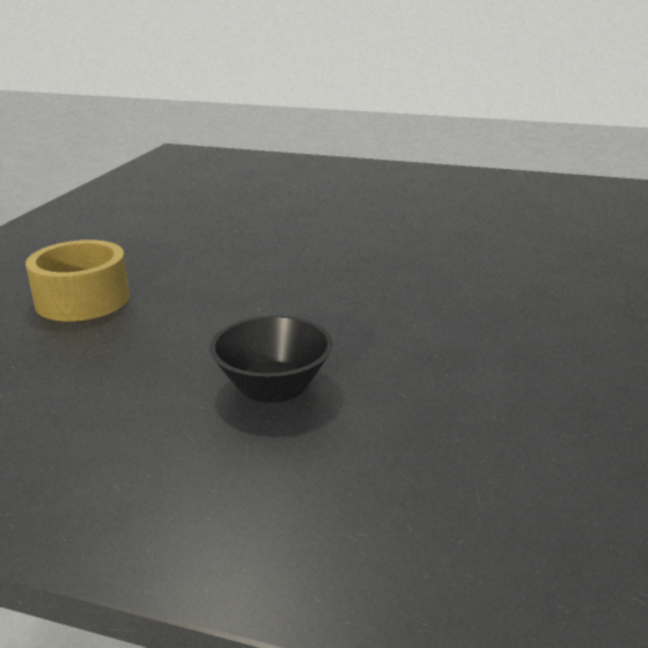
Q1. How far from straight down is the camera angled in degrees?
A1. 62

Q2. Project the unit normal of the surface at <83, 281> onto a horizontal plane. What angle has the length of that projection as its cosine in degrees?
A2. 0

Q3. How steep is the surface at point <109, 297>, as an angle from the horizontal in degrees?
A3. 90

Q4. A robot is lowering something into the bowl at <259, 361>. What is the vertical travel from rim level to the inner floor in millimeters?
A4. 33

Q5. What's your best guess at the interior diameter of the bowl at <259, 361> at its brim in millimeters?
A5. 92

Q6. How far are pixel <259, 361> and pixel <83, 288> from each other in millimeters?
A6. 201

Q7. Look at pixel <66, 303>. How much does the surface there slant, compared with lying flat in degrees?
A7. 90

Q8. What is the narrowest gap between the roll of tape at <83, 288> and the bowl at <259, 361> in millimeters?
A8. 166

